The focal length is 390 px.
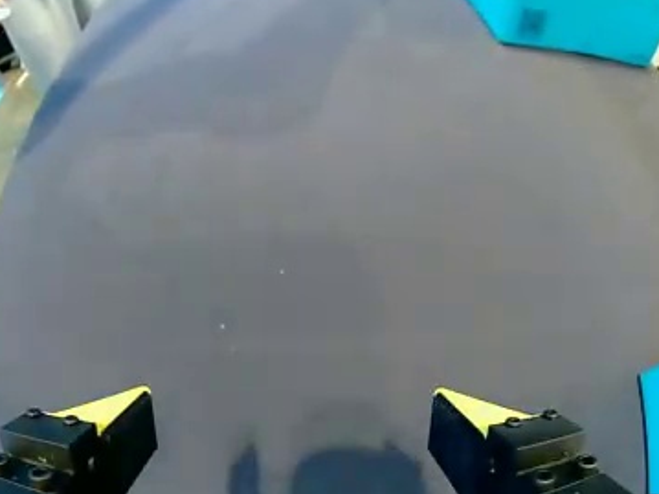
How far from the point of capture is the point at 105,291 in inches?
11.23

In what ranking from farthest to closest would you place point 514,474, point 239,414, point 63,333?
1. point 63,333
2. point 239,414
3. point 514,474

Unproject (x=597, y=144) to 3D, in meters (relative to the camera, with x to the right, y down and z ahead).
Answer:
(0.296, -0.113, 0.339)

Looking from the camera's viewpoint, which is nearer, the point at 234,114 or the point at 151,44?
the point at 234,114

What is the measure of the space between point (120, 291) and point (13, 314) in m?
0.133

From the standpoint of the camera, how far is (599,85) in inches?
15.21

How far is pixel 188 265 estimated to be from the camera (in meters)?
0.293

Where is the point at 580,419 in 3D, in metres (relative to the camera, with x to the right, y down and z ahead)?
(0.192, 0.126, 0.224)

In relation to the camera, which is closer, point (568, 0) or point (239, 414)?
point (239, 414)

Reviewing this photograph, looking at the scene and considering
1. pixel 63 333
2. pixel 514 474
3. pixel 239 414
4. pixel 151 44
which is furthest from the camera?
pixel 151 44

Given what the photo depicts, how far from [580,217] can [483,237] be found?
109 millimetres

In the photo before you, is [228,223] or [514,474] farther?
[228,223]

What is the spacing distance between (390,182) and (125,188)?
9.73 inches

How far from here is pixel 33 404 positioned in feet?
0.780

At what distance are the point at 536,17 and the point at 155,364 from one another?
558 millimetres

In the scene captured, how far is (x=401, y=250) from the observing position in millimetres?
292

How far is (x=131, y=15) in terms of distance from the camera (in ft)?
1.679

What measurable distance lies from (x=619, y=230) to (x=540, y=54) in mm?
264

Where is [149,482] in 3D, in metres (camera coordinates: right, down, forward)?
(-0.125, 0.168, 0.216)

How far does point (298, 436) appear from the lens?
234 mm

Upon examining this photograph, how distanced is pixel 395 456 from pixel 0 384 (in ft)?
1.140

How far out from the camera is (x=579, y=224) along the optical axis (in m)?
0.296

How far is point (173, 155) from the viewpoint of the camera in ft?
1.140
